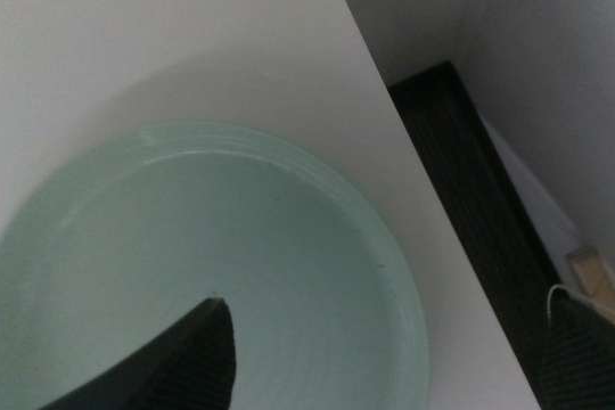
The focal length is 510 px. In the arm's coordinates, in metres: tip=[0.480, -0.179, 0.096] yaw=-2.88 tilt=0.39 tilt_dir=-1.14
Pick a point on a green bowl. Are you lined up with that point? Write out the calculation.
Green bowl: pixel (212, 273)
Spot straight below the gripper: (390, 291)
Gap right in the image ≈ -0.076 m
Gap up in the image ≈ 0.007 m
Image right, in the arm's axes = (cos(yaw), sin(yaw)) = (cos(-2.88), sin(-2.88)) = (-0.966, -0.259)
Image up, in the arm's axes = (-sin(yaw), cos(yaw)) = (0.259, -0.966)
Move = gap right * image right + gap up * image up = -0.076 * (-0.966, -0.259) + 0.007 * (0.259, -0.966) = (0.075, 0.013) m
Goal = tip + move = (0.480, -0.179) + (0.075, 0.013) = (0.555, -0.166) m
Distance to move = sqrt(0.075^2 + 0.013^2) = 0.076 m
Lined up (within 0.02 m)? 0.076 >= 0.02, so no
